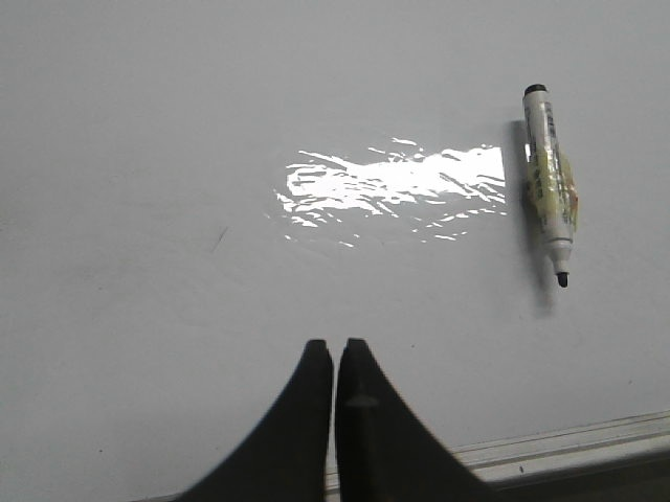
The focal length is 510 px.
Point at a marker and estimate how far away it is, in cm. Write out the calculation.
Location: (552, 192)
Opposite edges: (529, 190), (572, 180)
Size in pixels = √((572 - 529)² + (190 - 180)²) = 44 px
Actual size ≈ 2.5 cm
Distance from the camera = focal length × actual size / size in pixels = 510 × 2.5 / 44 = 29.0 cm
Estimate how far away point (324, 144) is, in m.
0.323
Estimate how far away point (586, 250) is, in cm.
30.6
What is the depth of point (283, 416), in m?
0.081
